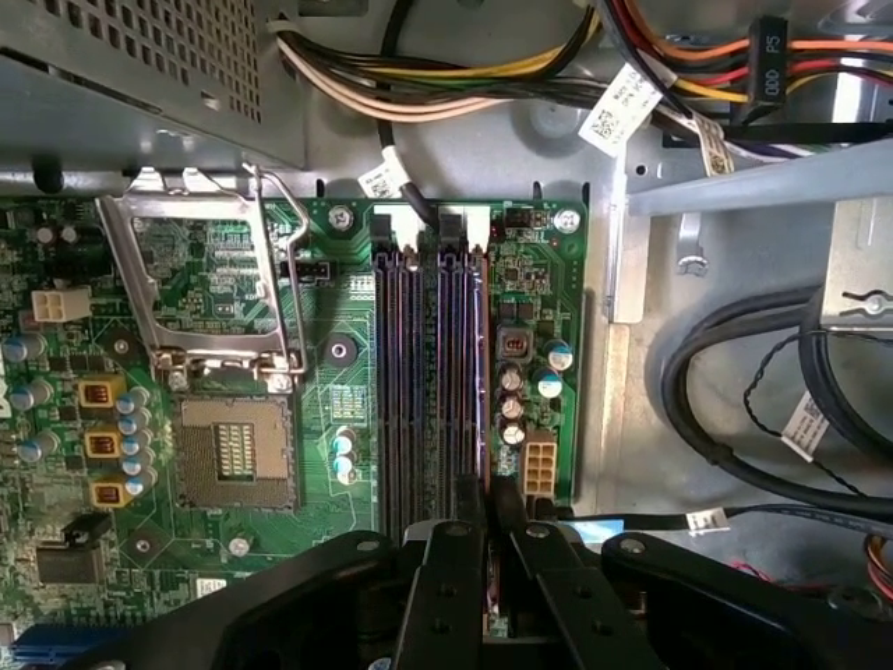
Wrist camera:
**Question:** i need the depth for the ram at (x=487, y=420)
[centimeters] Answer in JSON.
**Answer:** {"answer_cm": 17.4}

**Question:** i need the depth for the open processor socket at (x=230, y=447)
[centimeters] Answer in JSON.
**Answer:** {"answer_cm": 19.2}

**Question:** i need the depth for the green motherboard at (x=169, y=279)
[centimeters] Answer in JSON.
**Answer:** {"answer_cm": 18.0}

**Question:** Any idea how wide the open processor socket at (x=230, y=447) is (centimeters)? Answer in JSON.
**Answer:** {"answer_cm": 4.0}

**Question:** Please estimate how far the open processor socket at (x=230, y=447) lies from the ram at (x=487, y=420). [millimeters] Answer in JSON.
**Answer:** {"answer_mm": 91}

